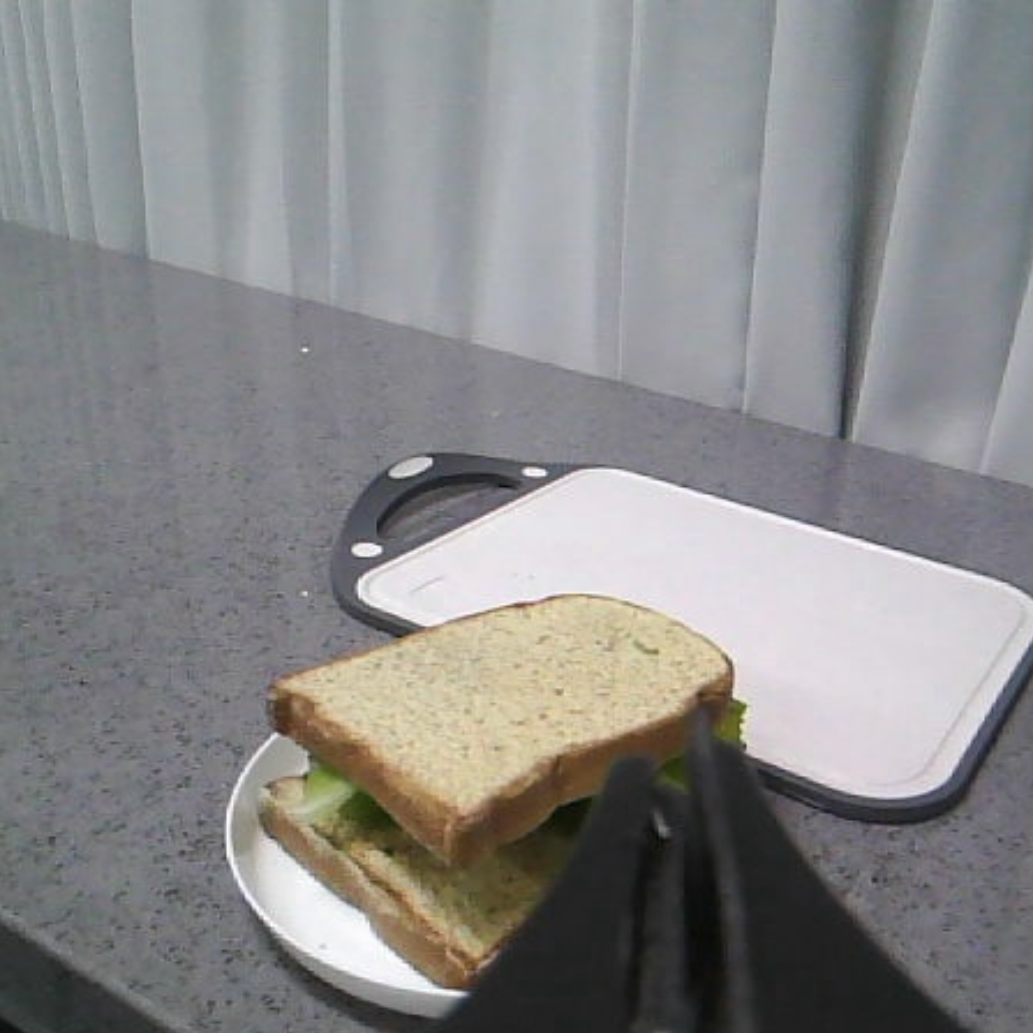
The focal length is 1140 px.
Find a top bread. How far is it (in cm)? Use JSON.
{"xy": [477, 722], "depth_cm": 36.7}
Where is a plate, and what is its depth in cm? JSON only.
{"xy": [329, 937], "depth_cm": 36.1}
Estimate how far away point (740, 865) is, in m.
0.088
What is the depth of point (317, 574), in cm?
58.8
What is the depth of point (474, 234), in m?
0.974
